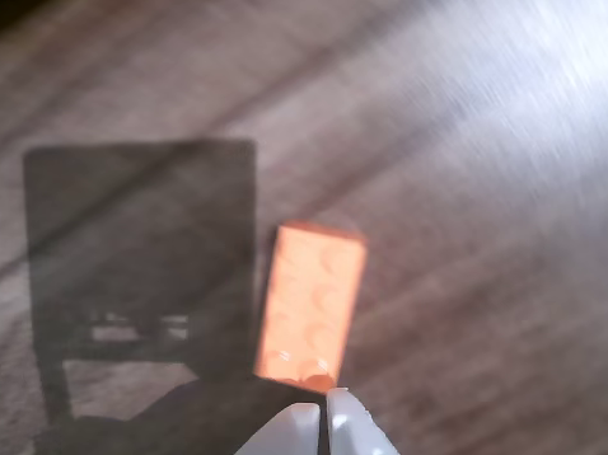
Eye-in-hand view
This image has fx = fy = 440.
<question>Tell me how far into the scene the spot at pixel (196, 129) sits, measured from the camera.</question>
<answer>It's roughly 9.3 cm from the lens.</answer>
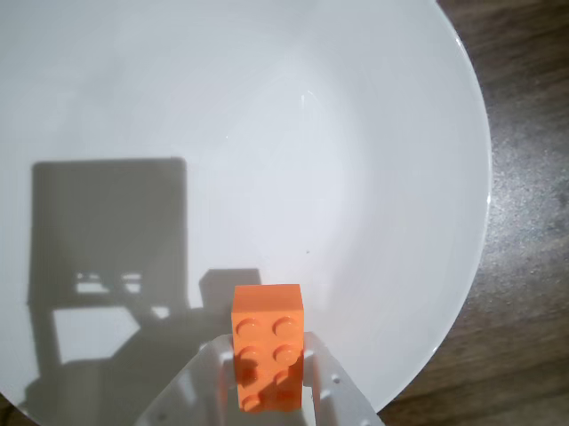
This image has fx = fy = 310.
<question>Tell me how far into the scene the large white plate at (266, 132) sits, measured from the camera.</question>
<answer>It's roughly 12.2 cm from the lens.</answer>
